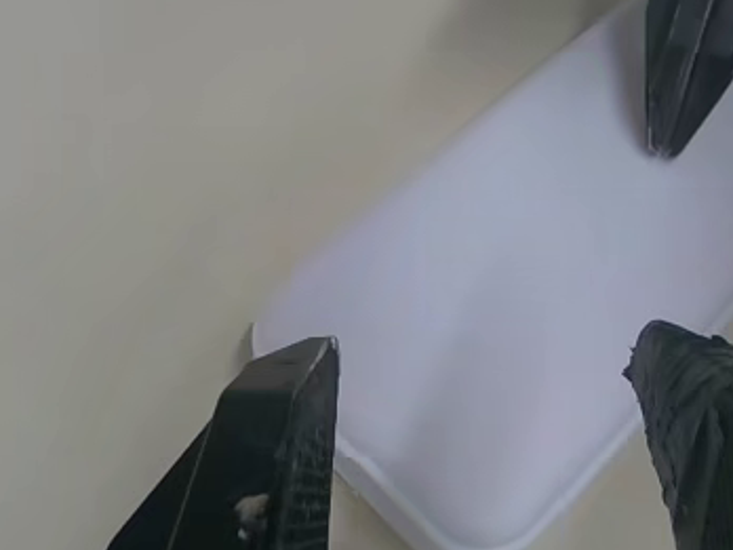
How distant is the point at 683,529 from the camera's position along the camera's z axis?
0.280 ft

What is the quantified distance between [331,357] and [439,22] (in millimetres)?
182

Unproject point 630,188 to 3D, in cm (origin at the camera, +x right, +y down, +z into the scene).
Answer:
(7.1, -2.3, 22.0)

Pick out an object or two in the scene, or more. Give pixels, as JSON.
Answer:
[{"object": "case", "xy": [576, 268]}]

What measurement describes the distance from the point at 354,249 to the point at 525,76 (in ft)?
0.258

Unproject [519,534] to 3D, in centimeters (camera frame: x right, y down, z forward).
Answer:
(3.4, 5.8, 18.2)

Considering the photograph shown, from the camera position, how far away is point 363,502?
19.0cm

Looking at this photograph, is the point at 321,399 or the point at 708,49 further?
the point at 708,49

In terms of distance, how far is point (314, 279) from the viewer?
20.7cm

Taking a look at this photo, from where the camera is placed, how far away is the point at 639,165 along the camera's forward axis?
0.223 m

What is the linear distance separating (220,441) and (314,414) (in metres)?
0.014

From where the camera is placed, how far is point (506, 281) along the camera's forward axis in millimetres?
205

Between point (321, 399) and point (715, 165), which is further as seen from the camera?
point (715, 165)

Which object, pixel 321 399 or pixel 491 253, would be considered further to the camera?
pixel 491 253

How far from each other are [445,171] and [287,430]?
155mm

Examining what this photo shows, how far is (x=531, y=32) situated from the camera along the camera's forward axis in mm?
257

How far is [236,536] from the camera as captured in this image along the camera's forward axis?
6.5cm

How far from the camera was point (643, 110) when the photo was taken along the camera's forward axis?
23.1 centimetres
